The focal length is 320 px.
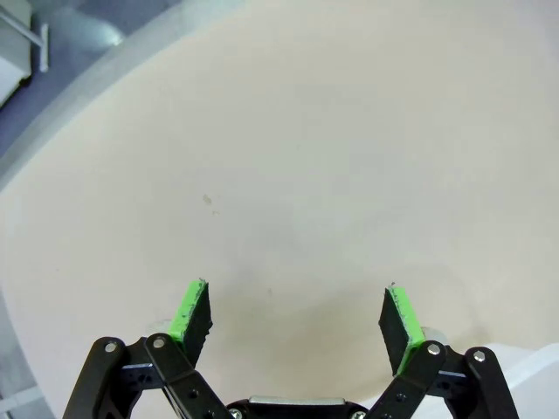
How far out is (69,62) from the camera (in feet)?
4.084

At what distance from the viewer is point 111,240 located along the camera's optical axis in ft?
0.875

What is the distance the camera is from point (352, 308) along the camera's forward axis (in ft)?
0.762

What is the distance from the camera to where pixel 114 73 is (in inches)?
46.86

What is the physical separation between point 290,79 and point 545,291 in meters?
0.301

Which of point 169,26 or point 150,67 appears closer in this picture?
point 150,67

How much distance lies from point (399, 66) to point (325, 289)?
0.201 m

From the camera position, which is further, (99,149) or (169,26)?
(169,26)

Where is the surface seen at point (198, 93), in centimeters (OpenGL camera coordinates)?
(-7.3, 10.9, -26.7)

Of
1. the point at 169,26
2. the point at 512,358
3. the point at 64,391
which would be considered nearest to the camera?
the point at 512,358

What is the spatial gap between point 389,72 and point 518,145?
13.7cm

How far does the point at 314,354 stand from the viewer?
23.2 cm

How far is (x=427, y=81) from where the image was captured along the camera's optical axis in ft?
0.788

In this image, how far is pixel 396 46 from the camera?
24.7 centimetres

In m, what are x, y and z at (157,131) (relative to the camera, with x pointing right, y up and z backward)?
(-0.112, 0.076, -0.270)

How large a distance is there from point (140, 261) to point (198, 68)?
0.609 feet

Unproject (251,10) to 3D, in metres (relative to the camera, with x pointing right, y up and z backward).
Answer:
(-0.028, 0.203, -0.270)

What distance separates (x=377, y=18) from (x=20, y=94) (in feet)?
6.453

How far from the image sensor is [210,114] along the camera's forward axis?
264 millimetres

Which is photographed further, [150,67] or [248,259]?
[150,67]

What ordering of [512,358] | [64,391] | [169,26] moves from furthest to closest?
[169,26]
[64,391]
[512,358]

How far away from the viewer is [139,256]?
261 millimetres

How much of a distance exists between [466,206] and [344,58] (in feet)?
0.536
